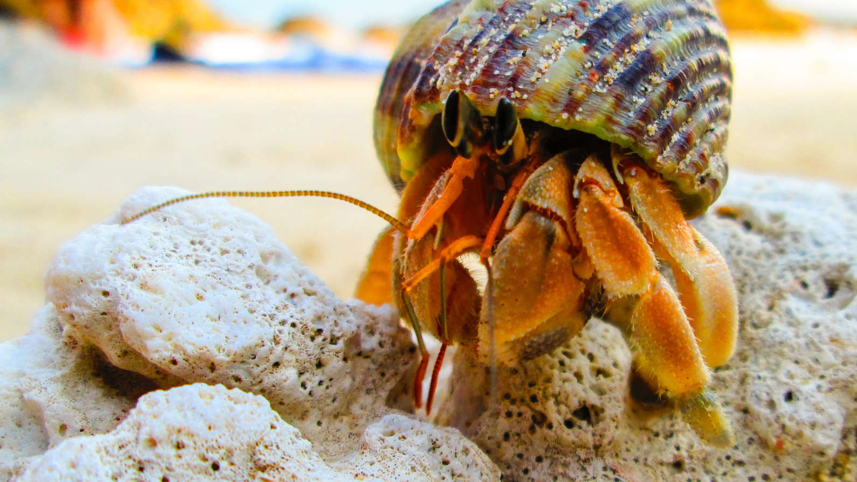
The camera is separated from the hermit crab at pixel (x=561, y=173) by 75 mm.
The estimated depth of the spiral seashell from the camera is 72 mm.
